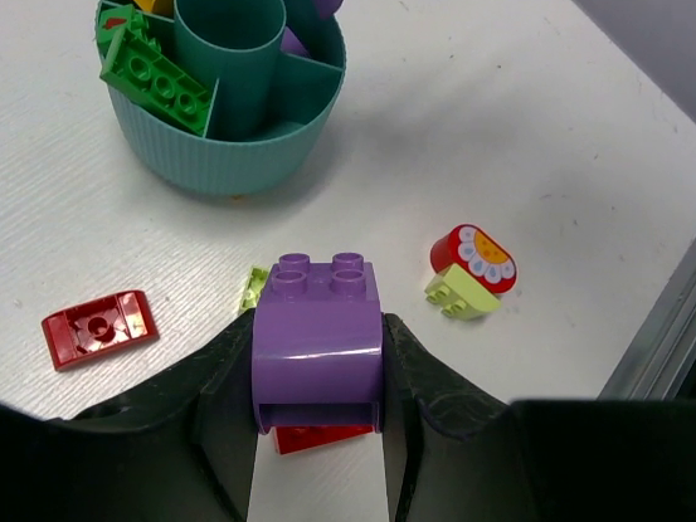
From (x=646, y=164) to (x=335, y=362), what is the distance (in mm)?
516

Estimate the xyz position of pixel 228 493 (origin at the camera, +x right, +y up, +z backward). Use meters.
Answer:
(-0.023, -0.045, -0.095)

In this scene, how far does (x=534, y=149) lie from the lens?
473mm

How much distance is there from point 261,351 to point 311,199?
27.6cm

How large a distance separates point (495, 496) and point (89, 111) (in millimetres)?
393

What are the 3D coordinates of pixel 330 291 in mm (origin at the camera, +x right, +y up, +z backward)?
(-5, -8, -136)

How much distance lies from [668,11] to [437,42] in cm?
28.5

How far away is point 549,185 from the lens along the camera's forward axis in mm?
465

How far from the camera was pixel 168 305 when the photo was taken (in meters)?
0.332

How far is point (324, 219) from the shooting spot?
1.266 ft

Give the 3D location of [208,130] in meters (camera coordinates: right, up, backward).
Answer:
(-0.080, 0.075, -0.281)

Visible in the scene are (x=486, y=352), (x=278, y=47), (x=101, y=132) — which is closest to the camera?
(x=278, y=47)

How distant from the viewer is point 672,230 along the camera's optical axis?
49.4 cm

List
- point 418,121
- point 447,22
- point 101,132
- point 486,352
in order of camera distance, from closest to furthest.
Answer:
point 101,132 < point 486,352 < point 418,121 < point 447,22

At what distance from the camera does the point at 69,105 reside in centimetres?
35.4

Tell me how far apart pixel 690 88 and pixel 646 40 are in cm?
7.6

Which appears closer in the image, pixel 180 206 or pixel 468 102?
pixel 180 206

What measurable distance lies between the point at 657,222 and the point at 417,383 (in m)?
0.503

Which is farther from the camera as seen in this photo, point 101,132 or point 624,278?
point 624,278

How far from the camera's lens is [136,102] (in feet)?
0.881

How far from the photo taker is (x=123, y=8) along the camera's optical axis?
0.280 metres

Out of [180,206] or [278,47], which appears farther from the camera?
[180,206]

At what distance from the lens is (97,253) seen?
0.329 meters
